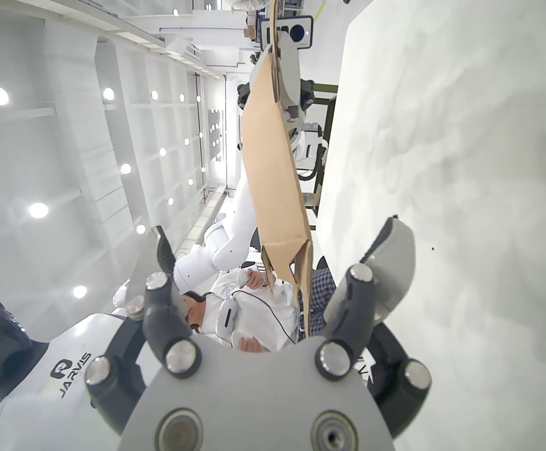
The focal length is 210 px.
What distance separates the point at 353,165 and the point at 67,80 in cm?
519.7

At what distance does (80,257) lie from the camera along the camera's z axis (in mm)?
3752

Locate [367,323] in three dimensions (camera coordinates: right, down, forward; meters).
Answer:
(0.033, 0.036, 0.067)

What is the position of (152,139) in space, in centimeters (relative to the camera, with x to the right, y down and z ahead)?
(-297.3, -196.6, 504.5)

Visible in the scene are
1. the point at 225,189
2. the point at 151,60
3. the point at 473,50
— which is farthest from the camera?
the point at 225,189

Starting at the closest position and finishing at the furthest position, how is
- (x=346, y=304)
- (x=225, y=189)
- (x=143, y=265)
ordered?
(x=346, y=304), (x=143, y=265), (x=225, y=189)

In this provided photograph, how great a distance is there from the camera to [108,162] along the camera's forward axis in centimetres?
412.4

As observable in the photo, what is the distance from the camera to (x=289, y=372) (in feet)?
0.17

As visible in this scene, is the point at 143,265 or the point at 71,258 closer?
the point at 143,265

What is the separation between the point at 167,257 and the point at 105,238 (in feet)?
17.09

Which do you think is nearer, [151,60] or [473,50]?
[473,50]

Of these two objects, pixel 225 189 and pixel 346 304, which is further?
pixel 225 189

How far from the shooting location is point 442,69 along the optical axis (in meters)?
0.20

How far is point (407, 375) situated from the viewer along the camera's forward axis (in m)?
0.06

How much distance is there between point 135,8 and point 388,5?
19.780 feet

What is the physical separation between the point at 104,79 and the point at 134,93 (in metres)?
0.59

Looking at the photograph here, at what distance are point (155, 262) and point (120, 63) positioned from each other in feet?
19.08

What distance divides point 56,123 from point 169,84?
3.10 meters

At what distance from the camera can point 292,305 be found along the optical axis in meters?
0.85

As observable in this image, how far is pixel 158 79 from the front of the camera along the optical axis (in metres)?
4.99

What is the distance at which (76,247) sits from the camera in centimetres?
370.2

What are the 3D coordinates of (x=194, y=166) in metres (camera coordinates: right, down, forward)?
(-2.568, -1.714, 6.854)

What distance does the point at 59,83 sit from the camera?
3082mm
